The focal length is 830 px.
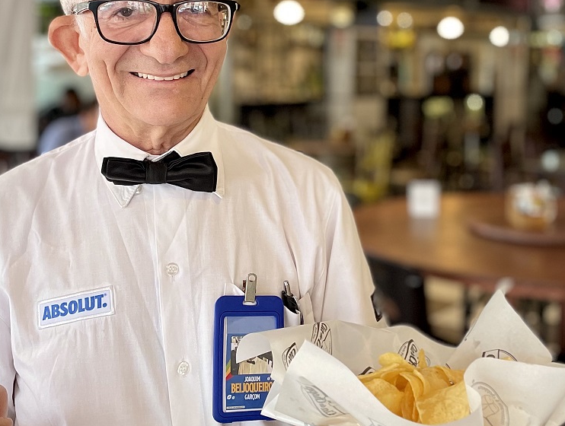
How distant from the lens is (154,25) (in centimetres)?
122

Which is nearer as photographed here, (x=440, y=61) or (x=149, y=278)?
(x=149, y=278)

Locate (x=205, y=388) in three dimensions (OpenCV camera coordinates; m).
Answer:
(-0.12, 0.27, 1.29)

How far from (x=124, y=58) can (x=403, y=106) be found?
43.8 feet

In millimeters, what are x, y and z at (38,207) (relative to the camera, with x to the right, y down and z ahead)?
(-395, -9, 1344)

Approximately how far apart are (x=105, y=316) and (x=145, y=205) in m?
0.19

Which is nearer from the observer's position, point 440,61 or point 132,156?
point 132,156

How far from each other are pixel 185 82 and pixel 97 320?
0.39 metres

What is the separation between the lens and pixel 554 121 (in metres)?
15.8

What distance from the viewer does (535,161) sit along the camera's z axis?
750cm

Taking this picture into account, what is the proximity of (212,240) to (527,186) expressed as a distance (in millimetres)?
3007

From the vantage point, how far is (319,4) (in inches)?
514

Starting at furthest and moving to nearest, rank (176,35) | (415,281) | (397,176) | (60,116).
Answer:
(397,176) → (60,116) → (415,281) → (176,35)

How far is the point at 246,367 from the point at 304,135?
446 inches

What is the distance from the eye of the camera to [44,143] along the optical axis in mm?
5906

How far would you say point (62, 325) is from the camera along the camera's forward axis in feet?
4.20

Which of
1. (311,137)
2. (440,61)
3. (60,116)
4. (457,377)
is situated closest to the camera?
(457,377)

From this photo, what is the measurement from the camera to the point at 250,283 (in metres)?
1.30

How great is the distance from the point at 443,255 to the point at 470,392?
2585 mm

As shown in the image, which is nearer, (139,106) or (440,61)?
(139,106)

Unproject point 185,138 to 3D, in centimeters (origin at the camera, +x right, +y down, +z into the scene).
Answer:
(-16, -12, 136)

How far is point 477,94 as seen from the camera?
15503 millimetres

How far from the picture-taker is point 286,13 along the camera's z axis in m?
10.2
